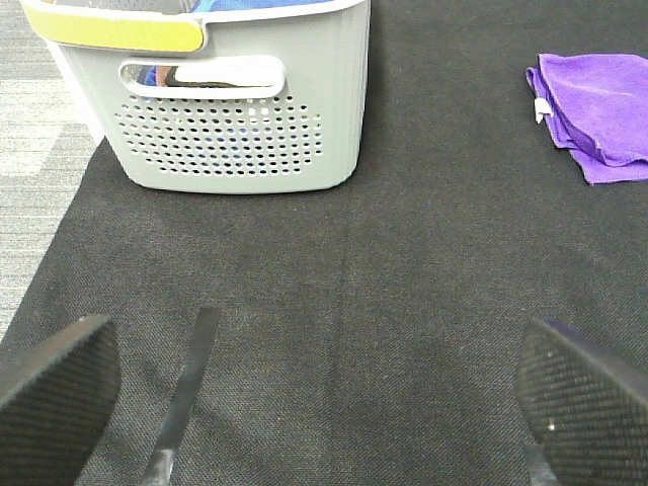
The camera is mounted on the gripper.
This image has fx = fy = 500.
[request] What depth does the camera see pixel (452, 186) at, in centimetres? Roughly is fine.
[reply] 46 centimetres
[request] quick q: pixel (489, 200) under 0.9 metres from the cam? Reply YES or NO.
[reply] YES
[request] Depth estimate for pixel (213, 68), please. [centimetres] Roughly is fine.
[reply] 36 centimetres
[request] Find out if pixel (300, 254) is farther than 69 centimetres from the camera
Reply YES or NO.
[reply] NO
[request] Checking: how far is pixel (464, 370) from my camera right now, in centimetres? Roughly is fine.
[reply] 35 centimetres
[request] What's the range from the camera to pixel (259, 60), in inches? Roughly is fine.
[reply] 14 inches
